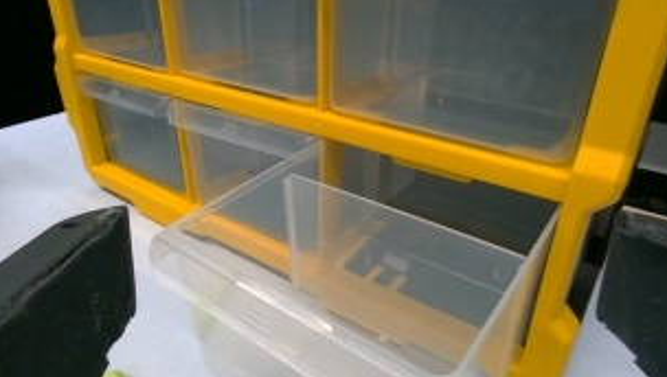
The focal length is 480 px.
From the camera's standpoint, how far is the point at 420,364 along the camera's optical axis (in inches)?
9.19

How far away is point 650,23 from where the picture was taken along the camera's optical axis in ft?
0.48

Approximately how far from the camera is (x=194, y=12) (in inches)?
10.81

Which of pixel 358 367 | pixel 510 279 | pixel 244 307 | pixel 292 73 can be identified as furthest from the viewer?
pixel 292 73

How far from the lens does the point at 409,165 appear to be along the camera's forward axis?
23.1 cm

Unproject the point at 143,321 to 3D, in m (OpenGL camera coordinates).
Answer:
(-0.111, -0.078, -0.276)

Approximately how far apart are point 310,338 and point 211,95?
187 millimetres

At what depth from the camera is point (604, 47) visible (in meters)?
0.16

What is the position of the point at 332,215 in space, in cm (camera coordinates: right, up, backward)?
(-0.1, -1.3, -22.0)

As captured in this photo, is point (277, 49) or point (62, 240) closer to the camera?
point (62, 240)

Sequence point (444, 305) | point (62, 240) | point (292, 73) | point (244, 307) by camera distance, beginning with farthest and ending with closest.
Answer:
point (292, 73)
point (444, 305)
point (244, 307)
point (62, 240)

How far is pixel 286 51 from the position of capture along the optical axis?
9.67 inches

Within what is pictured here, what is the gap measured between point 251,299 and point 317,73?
0.423 feet

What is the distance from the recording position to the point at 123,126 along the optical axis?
1.229 feet

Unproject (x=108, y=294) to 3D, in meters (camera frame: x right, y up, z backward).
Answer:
(-0.039, -0.018, -0.081)

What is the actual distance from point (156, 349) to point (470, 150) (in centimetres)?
19.4

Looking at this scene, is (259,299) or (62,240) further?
(259,299)

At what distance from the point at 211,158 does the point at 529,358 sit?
8.66 inches

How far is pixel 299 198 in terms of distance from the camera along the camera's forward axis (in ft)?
0.75

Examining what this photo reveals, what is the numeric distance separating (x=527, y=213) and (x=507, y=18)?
0.08 meters

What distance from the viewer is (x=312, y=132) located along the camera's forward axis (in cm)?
24.7

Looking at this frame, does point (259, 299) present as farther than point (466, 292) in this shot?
No

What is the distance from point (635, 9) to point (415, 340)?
0.520 feet
